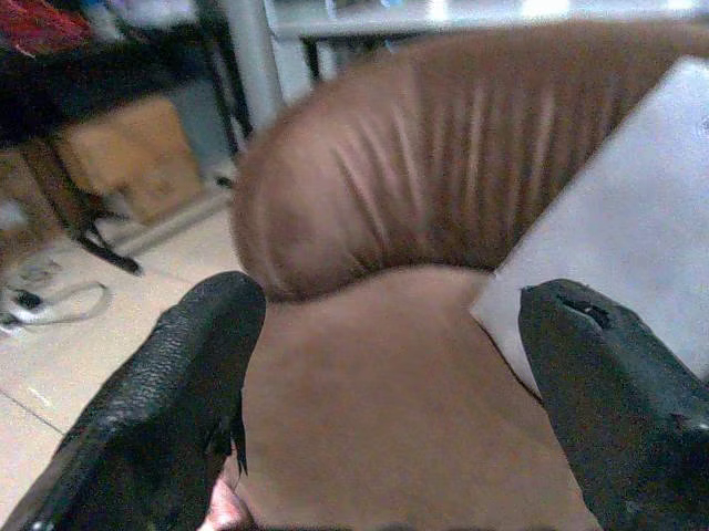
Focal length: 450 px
Along the camera's viewing axis, the spot at pixel (192, 503) is 6.8 centimetres out.
The z-distance from the camera to the spot at pixel (427, 160) is 72.7 centimetres.
The camera is separated from the spot at pixel (666, 188) by 42.3 centimetres.
The image puts the spot at pixel (347, 479) at a depth of 48.4 centimetres.
Judging by eye, the spot at pixel (387, 268) is 79.9 centimetres from the camera.
In this image, the depth of the spot at pixel (347, 468) is roughly 49.2 centimetres.
